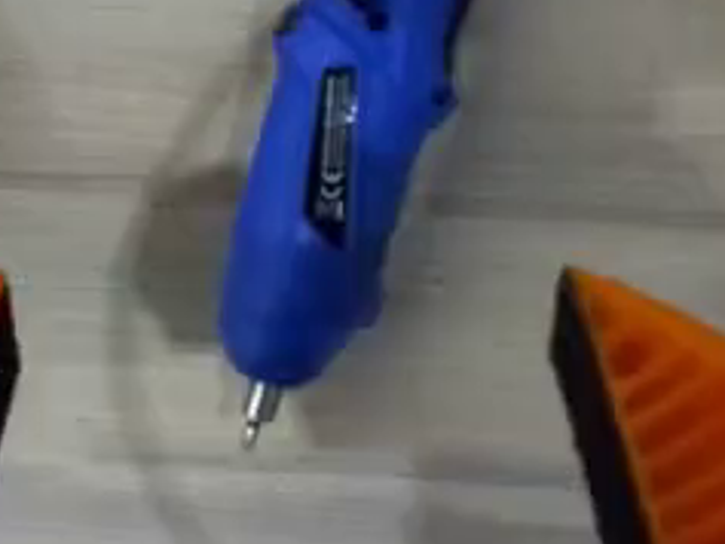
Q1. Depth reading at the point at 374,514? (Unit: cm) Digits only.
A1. 37.5

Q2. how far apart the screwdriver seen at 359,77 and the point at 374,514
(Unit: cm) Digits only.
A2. 15.0

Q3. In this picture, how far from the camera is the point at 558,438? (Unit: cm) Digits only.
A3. 37.3

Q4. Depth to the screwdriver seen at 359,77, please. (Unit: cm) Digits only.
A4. 31.0

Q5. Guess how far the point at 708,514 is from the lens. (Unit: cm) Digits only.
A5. 13.9

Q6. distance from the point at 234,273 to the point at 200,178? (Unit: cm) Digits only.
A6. 4.5

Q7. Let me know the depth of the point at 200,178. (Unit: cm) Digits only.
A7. 35.5

